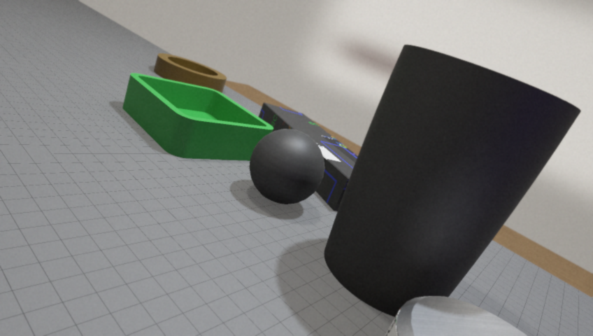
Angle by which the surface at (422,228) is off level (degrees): 86 deg
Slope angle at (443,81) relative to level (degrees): 89 deg
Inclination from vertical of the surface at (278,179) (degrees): 3 deg
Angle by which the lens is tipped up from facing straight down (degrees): 72 deg
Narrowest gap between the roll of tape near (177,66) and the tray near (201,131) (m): 0.121 m
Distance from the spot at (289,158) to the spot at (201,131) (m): 0.085 m
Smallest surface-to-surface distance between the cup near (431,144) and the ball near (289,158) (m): 0.027 m
